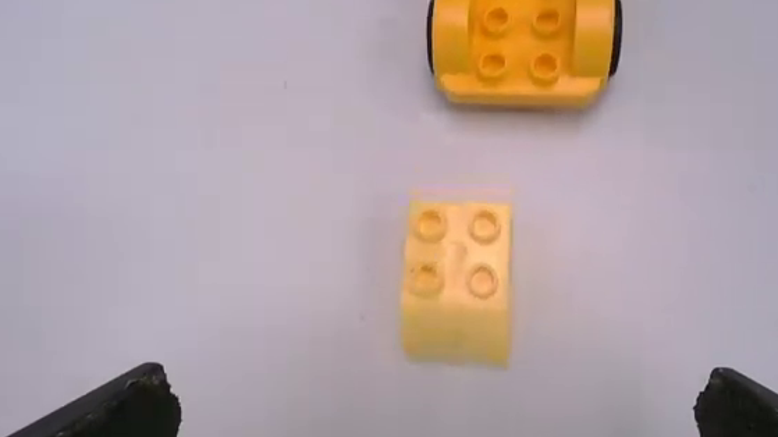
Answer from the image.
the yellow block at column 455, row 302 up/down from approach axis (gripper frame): down 2.2 cm
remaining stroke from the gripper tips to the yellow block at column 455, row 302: 5.7 cm
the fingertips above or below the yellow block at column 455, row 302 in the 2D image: below
